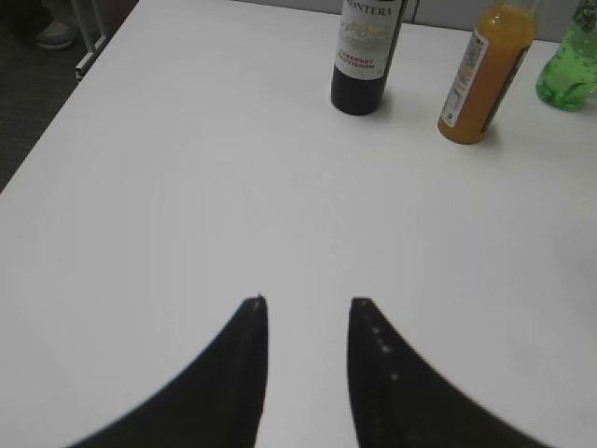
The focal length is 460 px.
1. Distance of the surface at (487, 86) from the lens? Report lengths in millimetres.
The camera is 459 millimetres from the surface at (487, 86).
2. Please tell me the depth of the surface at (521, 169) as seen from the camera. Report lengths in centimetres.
About 49.2 centimetres from the camera.
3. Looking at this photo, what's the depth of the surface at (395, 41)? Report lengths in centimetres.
The surface at (395, 41) sits about 47.4 centimetres away.
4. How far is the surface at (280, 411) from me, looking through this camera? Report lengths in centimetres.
Approximately 32.7 centimetres.
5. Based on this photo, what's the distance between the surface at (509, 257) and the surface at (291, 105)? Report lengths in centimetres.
My estimate is 29.1 centimetres.
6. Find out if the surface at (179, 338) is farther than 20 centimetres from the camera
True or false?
true
